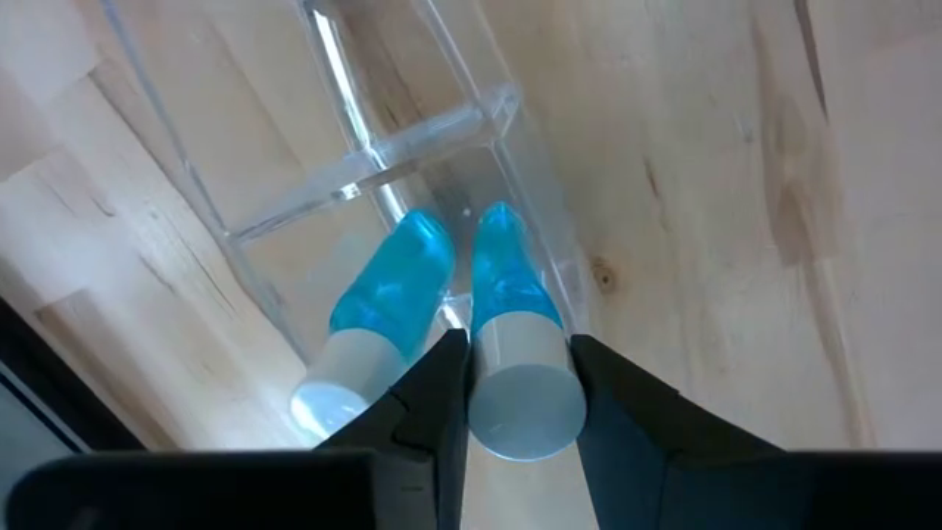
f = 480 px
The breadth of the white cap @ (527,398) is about 18 millimetres.
